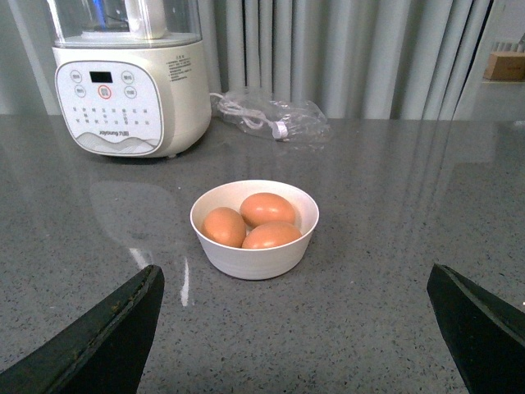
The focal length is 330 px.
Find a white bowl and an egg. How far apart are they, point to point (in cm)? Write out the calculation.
White bowl: pixel (254, 264), depth ≈ 27.0 cm
Egg: pixel (272, 234), depth ≈ 27.9 cm
Difference across the image ≈ 2.8 cm
Depth difference = 27.9 - 27.0 = 0.9 cm
Straight-line distance = √(difference across the image² + depth difference²) = √(2.8² + 0.9²) = 2.9 cm
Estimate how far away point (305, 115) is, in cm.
58.8
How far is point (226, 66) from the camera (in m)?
0.69
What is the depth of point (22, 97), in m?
0.76
